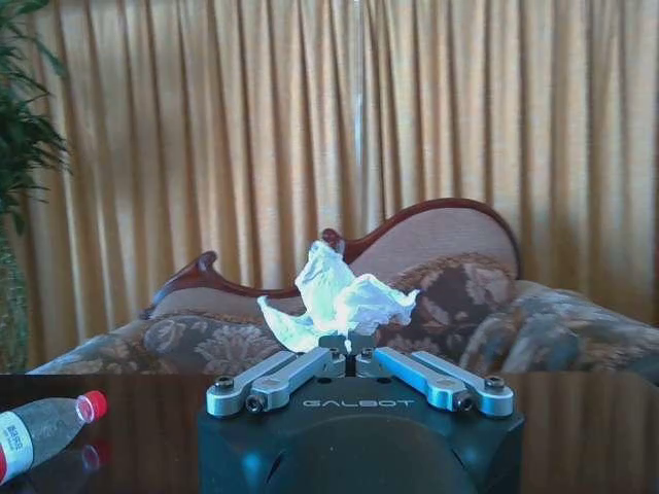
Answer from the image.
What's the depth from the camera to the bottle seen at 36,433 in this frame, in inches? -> 15.6 in
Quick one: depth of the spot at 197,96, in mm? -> 2314 mm
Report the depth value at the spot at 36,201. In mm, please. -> 2424 mm
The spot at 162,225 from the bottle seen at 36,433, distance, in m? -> 2.167 m
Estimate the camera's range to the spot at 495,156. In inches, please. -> 87.7 in
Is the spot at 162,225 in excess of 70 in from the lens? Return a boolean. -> true
